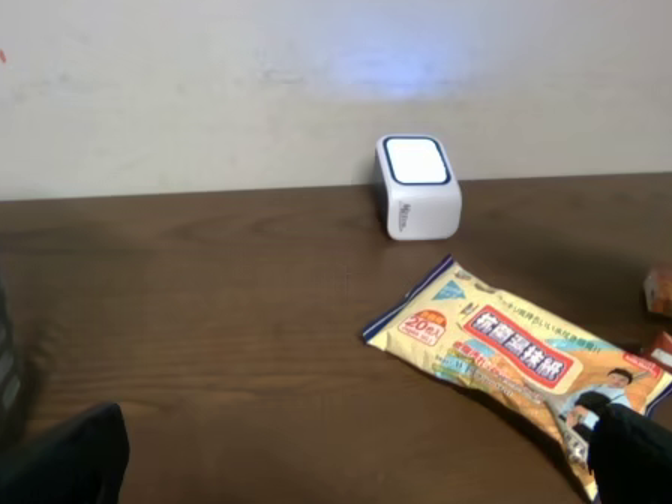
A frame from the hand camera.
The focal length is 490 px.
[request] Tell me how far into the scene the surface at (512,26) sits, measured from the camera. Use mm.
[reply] 609mm
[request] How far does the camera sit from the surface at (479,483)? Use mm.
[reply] 321mm
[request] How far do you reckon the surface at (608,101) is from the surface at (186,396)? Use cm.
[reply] 68.9cm
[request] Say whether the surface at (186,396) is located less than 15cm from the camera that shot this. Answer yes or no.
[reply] No
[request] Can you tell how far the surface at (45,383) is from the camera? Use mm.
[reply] 375mm
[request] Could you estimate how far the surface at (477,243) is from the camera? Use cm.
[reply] 57.5cm
